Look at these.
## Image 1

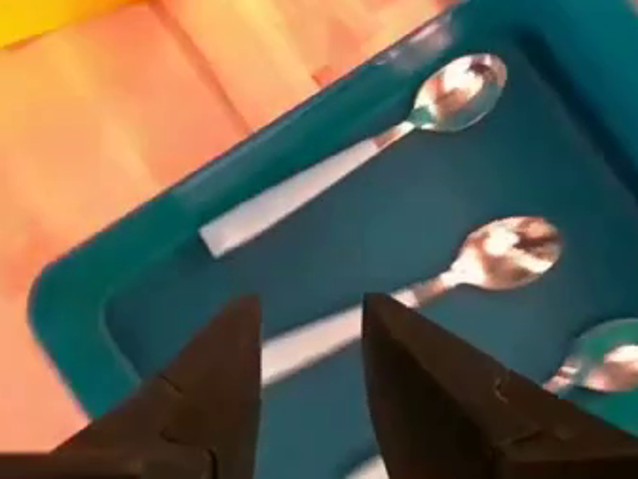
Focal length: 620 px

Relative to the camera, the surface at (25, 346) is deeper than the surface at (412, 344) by 170 millimeters.
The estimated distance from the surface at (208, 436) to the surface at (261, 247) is 217 millimeters.
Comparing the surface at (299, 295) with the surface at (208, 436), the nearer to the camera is the surface at (208, 436).
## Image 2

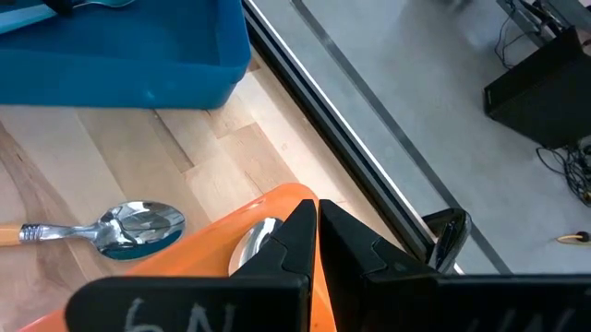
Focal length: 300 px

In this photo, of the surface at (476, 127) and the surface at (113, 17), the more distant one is the surface at (476, 127).
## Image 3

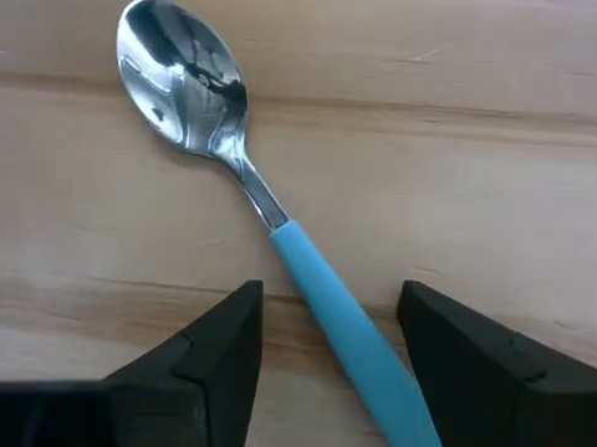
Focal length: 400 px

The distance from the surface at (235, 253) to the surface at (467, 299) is 64 millimeters.
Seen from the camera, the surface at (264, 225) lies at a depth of 110 millimeters.
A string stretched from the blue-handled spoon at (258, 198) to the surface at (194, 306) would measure 34 millimeters.
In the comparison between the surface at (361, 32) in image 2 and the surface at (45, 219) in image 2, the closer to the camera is the surface at (45, 219) in image 2.
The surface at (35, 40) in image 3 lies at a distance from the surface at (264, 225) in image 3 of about 83 millimeters.
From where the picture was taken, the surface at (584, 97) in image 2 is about 1637 millimeters away.
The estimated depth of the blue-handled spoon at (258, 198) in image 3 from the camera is 108 millimeters.
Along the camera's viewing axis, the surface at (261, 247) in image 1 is 276 millimeters out.
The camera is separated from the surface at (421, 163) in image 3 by 110 millimeters.
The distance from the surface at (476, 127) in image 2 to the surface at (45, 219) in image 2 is 2123 millimeters.
